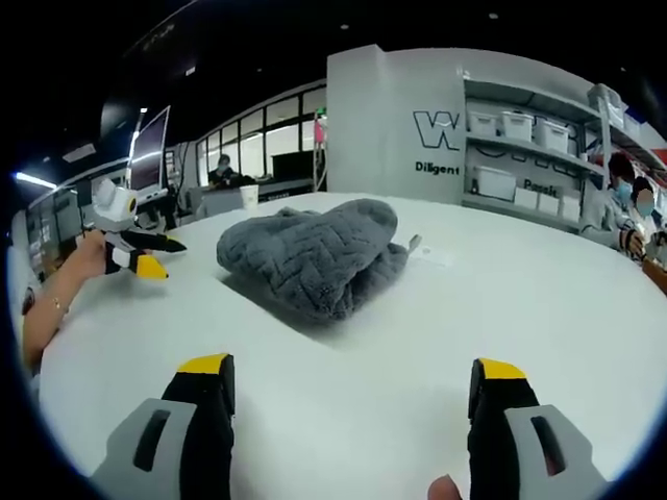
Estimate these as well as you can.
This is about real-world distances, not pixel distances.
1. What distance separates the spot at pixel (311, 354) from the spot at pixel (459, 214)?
66.1 cm
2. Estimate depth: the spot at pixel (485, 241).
39.8 cm
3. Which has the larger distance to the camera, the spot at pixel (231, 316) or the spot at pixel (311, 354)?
the spot at pixel (231, 316)
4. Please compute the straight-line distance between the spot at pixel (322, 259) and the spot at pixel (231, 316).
11.3 cm
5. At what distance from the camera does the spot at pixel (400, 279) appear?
26.1 cm
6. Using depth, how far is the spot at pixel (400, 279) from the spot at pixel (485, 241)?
27.3 cm
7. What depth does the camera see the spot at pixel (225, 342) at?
16.1 cm
